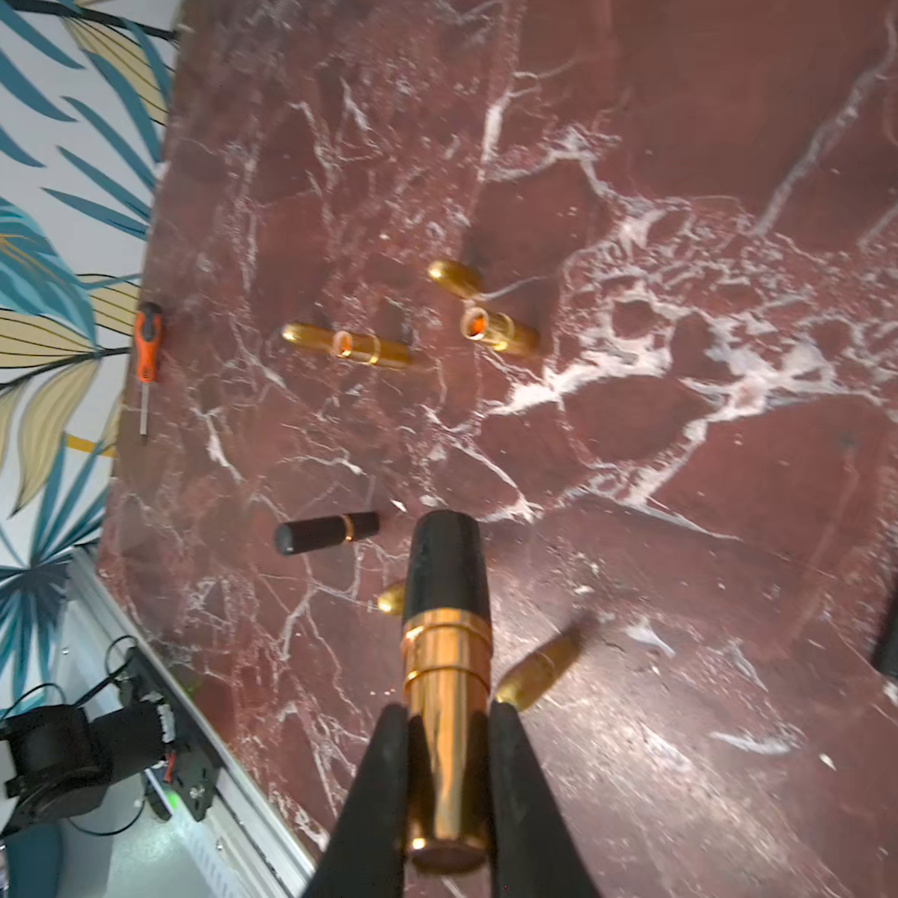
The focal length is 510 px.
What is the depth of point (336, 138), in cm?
41.4
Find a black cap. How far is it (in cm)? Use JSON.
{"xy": [434, 593], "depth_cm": 10.8}
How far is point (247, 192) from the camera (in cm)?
48.8
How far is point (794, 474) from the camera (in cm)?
23.3
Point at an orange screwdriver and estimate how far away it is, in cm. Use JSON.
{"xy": [150, 313], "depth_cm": 56.5}
